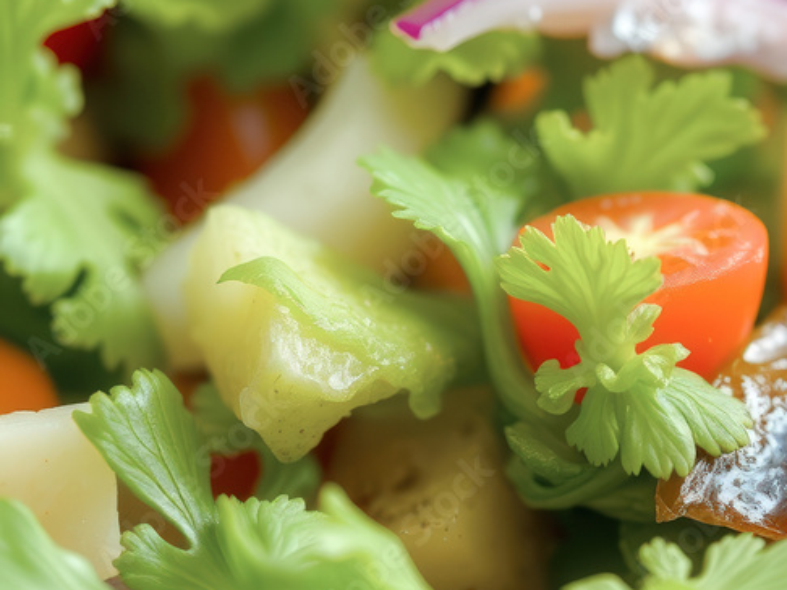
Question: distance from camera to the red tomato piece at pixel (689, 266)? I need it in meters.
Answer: 0.188 meters.

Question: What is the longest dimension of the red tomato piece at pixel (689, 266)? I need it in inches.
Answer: close to 0.9 inches

